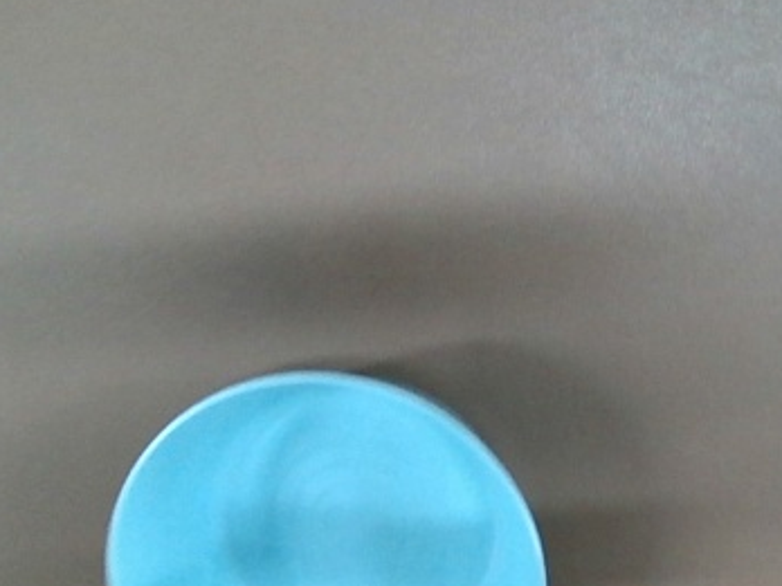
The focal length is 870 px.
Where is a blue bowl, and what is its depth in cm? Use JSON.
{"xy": [329, 578], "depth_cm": 28.6}
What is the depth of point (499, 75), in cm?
24.1
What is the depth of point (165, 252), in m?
0.259
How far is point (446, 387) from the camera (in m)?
0.268
